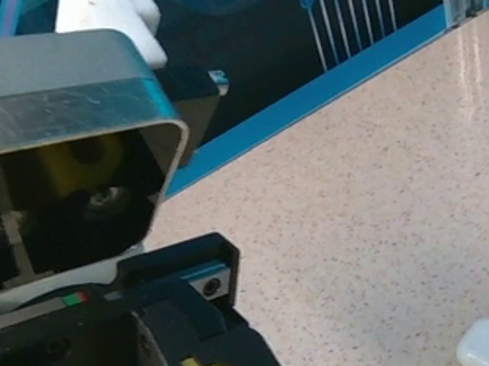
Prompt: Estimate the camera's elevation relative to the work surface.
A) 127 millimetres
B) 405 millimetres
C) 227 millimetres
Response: B

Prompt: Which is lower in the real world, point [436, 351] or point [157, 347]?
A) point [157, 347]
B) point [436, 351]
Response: B

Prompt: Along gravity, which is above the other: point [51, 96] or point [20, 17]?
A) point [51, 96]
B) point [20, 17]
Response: A

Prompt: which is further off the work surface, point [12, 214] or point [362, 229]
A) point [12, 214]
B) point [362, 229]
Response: A

